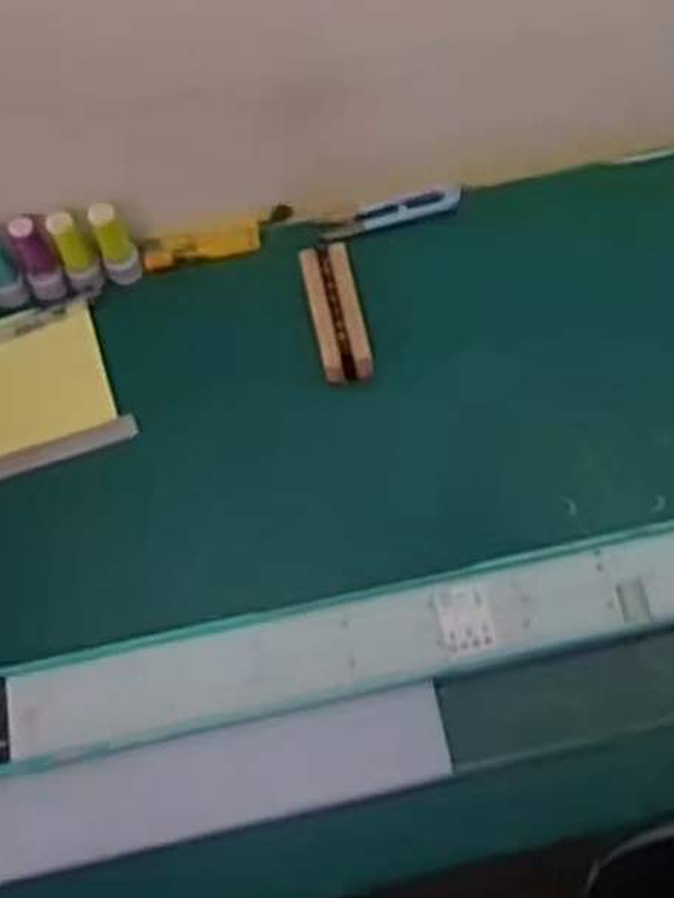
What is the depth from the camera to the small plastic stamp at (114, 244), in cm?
73.4
